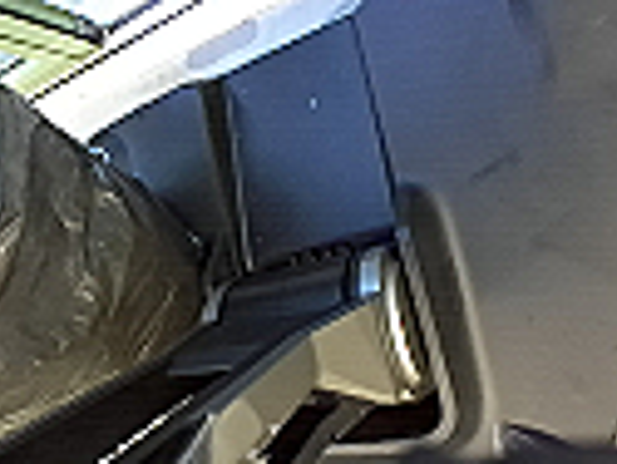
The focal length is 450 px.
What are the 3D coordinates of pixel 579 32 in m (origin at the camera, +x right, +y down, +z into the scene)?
(0.210, -0.155, 0.351)

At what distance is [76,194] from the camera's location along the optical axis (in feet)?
1.094

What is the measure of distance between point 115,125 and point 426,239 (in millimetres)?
410

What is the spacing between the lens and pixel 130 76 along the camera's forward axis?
836 millimetres

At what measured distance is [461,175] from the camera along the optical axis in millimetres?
381

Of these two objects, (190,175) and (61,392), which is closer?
(61,392)

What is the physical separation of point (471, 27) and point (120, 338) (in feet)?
1.273

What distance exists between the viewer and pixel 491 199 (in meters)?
0.373

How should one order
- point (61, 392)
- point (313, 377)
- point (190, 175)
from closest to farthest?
point (313, 377) → point (61, 392) → point (190, 175)

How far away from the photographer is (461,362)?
375mm

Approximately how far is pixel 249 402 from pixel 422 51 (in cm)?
33.0

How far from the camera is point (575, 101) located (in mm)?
355

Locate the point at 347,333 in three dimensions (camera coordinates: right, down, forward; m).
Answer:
(0.026, 0.066, 0.292)

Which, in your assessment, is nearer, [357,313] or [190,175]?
[357,313]

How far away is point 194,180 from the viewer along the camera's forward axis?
0.514m

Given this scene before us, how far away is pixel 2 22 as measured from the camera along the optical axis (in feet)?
2.423

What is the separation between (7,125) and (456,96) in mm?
349

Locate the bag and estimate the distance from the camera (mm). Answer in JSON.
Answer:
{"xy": [61, 269], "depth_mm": 317}
